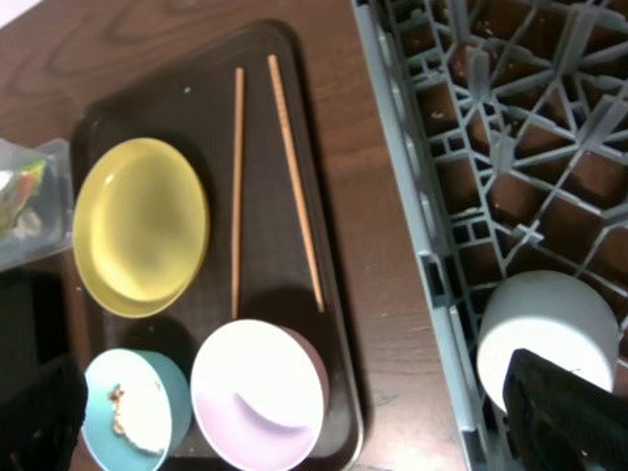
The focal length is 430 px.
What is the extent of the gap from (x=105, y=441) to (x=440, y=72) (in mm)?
457

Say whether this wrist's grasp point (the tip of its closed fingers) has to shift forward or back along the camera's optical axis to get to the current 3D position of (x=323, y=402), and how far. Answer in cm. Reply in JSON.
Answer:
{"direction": "forward", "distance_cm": 21.9}

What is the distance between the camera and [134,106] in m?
0.460

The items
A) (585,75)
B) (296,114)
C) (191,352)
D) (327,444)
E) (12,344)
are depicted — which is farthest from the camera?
(12,344)

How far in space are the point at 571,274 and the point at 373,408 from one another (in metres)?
0.176

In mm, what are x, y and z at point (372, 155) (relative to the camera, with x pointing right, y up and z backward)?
(48, 67, -358)

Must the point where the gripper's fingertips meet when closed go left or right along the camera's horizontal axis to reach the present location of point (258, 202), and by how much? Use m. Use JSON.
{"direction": "left", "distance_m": 0.046}

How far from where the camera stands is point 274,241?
1.268 ft

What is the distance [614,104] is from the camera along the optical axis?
0.844 feet

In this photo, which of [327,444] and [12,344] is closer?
[327,444]

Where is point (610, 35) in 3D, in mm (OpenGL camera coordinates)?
(191, 130, -286)

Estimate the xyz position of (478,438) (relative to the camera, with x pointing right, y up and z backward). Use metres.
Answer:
(0.086, -0.107, -0.229)

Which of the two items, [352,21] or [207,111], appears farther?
[207,111]

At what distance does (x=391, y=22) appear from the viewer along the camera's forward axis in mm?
341

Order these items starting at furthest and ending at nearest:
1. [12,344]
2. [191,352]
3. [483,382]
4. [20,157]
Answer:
[12,344], [20,157], [191,352], [483,382]

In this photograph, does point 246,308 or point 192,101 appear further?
point 192,101

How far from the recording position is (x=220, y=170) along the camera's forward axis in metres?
0.413

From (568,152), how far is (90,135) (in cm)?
47.8

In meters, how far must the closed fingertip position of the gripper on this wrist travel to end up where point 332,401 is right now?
0.282

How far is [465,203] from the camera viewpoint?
12.59 inches

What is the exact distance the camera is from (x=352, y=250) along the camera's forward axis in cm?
36.0

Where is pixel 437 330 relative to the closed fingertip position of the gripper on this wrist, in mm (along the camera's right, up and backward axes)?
(73, -17, -141)

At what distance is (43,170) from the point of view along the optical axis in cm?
48.5

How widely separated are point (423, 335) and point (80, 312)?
15.21 inches

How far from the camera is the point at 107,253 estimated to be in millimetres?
464

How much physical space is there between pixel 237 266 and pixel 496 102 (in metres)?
0.252

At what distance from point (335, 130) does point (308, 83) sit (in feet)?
0.177
